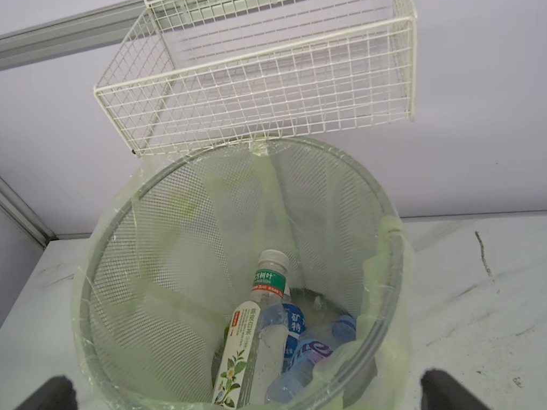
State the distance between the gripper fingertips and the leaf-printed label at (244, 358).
31.3 centimeters.
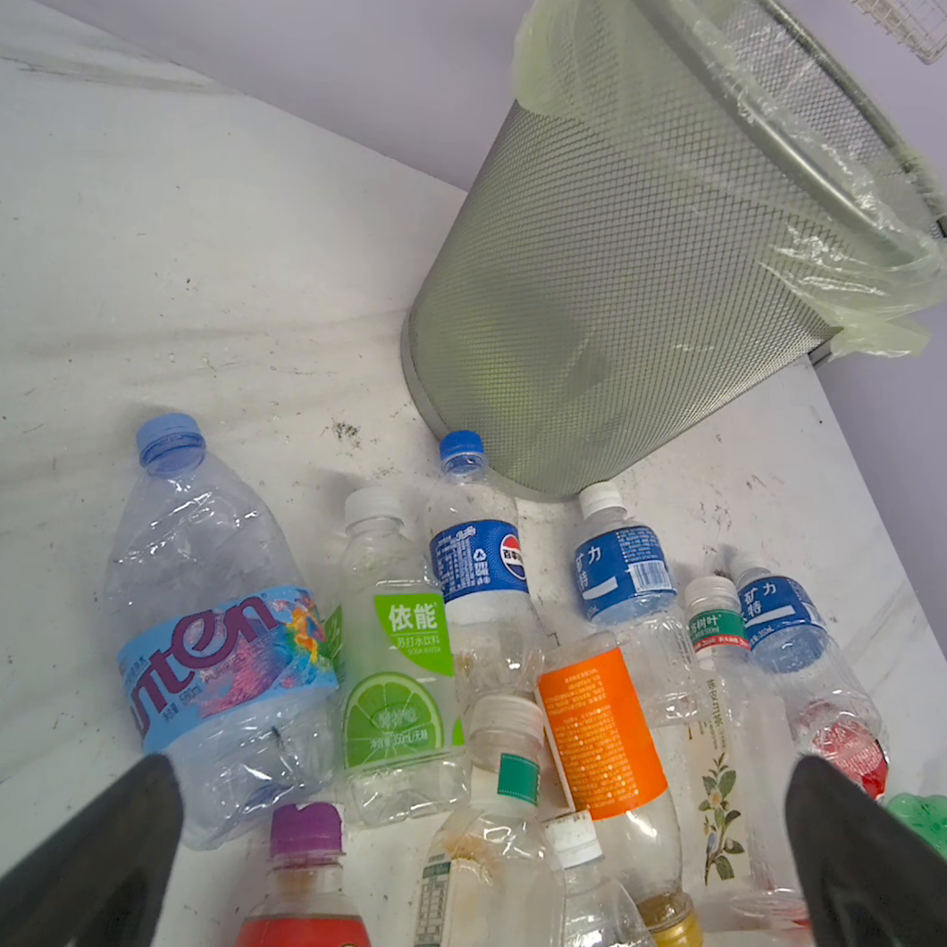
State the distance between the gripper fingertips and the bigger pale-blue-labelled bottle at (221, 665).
20.5 centimeters.
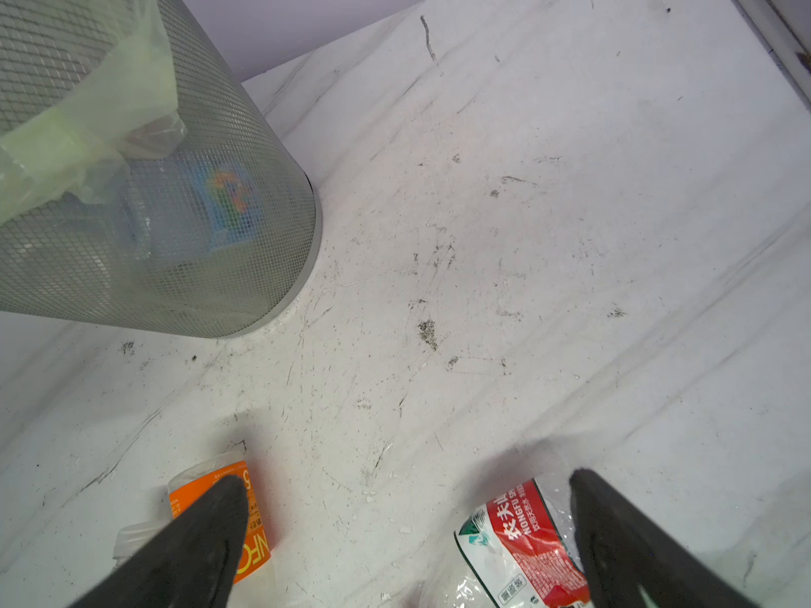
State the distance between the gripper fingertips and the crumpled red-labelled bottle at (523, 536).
16.5 centimeters.
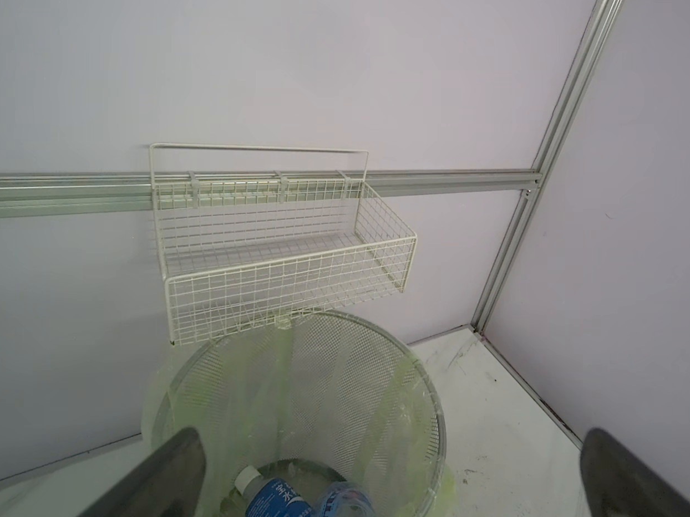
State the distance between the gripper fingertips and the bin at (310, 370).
42.6 centimeters.
